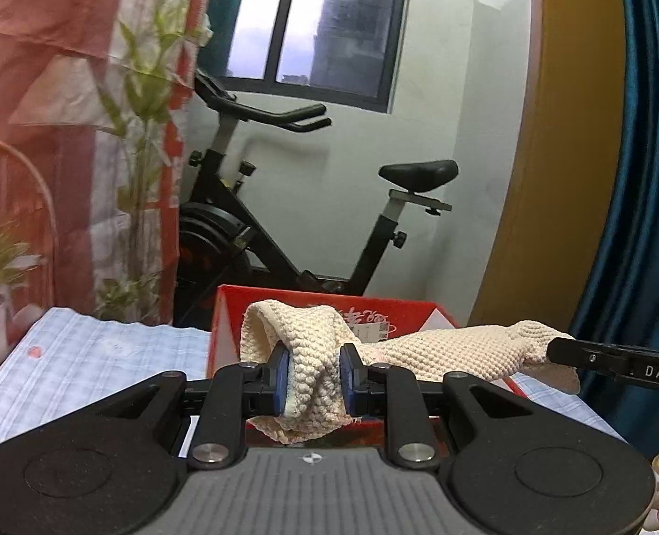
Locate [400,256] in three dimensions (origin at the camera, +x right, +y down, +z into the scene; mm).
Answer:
(288, -46, 1404)

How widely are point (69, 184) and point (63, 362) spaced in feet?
1.045

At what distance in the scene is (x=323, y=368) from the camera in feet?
0.440

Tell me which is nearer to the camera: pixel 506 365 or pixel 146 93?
pixel 506 365

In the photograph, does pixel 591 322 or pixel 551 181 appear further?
pixel 591 322

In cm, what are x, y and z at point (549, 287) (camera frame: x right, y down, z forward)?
(57.1, 5.1, 77.9)

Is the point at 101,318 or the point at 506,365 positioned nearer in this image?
the point at 506,365

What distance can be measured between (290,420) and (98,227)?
2.224 ft

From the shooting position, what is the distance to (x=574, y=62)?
23.18 inches

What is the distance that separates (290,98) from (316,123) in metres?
0.206

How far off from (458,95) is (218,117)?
2.972 ft

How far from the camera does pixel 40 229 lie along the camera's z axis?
43.0 centimetres

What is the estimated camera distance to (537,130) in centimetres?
66.1

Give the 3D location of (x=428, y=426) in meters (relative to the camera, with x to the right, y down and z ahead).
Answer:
(0.022, 0.035, 0.069)

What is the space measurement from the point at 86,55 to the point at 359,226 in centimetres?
111.6

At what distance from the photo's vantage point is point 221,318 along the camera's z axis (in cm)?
36.2

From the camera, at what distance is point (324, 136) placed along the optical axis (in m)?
1.271

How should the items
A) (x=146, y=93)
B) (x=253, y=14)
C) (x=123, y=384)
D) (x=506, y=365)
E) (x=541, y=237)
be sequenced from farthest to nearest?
(x=253, y=14) → (x=541, y=237) → (x=146, y=93) → (x=123, y=384) → (x=506, y=365)

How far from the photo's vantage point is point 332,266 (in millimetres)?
1416

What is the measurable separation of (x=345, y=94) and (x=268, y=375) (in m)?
1.418

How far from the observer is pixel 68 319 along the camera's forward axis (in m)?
0.455

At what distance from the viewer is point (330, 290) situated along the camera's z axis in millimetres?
947

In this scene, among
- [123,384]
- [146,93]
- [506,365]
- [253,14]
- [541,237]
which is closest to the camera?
[506,365]
